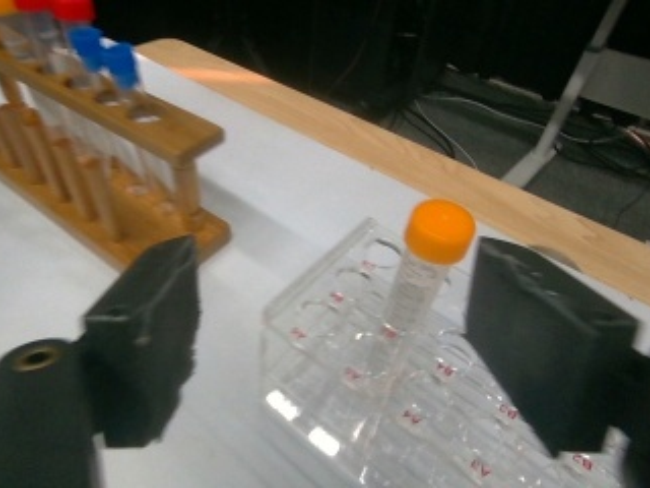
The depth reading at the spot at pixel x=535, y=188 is 1.499 metres.
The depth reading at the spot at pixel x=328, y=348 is 0.165 metres.
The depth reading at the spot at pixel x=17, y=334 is 0.228 metres.
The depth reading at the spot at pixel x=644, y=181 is 1.579 metres.
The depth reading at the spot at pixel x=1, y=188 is 0.312 metres.
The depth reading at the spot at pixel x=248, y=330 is 0.248 metres.
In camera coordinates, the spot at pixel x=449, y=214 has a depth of 0.146 metres.
